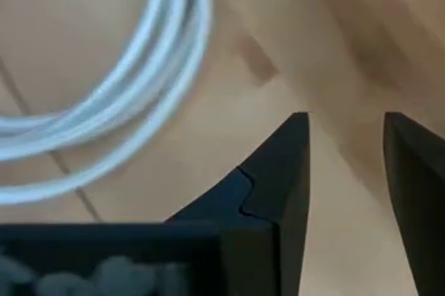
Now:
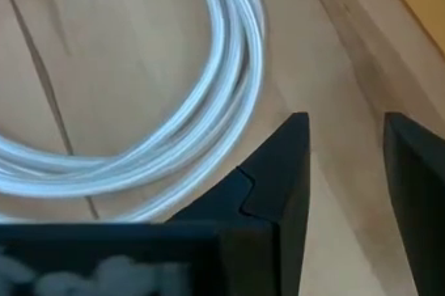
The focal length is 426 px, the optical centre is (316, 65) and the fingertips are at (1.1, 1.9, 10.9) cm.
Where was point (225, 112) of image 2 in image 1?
[177, 47]
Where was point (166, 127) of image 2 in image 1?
[116, 72]
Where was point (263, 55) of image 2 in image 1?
out of view
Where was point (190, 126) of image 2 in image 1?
[142, 67]
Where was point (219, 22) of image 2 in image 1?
out of view
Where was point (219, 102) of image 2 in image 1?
[168, 38]
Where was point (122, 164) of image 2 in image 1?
[78, 114]
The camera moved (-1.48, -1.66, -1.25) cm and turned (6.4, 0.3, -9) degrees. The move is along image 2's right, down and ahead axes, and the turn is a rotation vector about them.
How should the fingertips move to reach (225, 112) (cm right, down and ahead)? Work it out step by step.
In image 1: (177, 47)
Lens distortion: small
Corrected for the turn = (177, 47) rotated by (-6.4, -0.3, 9) degrees = (176, 73)
Parallax in x = 176 - 225 = -49 px
Pixels from centre = 176 - 316 = -140 px
Depth = (focal length * move right - pixels from centre * move ahead) / parallax = (426 * (-1.48) - (-140) * (-1.25)) / (-49) = (-630.48 - 175) / (-49) = -805.48 / (-49) = 16.4 cm
Right of the camera = (x - centre x) * depth / focal length = (225 - 316) * 16.4 / 426 = -3.5 cm
Down from the camera = (y - centre y) * depth / focal length = (112 - 65) * 16.4 / 426 = 1.8 cm
From the fingertips = (right, down, depth) - fingertips = (-3.5, 1.8, 16.4) - (1.1, 1.9, 10.9) = (-4.6, -0.1, 5.5) cm
If I closed now, would that point be between the fingertips? no
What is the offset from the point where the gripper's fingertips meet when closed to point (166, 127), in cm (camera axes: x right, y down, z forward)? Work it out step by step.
In image 1: (116, 72)
Lens distortion: small
Corrected for the turn = (116, 72) rotated by (-6.4, -0.3, 9) degrees = (110, 88)
Parallax in x = 110 - 166 = -56 px
Pixels from centre = 110 - 316 = -206 px
Depth = (focal length * move right - pixels from centre * move ahead) / parallax = (426 * (-1.48) - (-206) * (-1.25)) / (-56) = (-630.48 - 257.5) / (-56) = -887.98 / (-56) = 15.9 cm
Right of the camera = (x - centre x) * depth / focal length = (166 - 316) * 15.9 / 426 = -5.6 cm
Down from the camera = (y - centre y) * depth / focal length = (127 - 65) * 15.9 / 426 = 2.3 cm
From the fingertips = (right, down, depth) - fingertips = (-5.6, 2.3, 15.9) - (1.1, 1.9, 10.9) = (-6.7, 0.4, 5.0) cm
If I closed now, would that point be between the fingertips? no
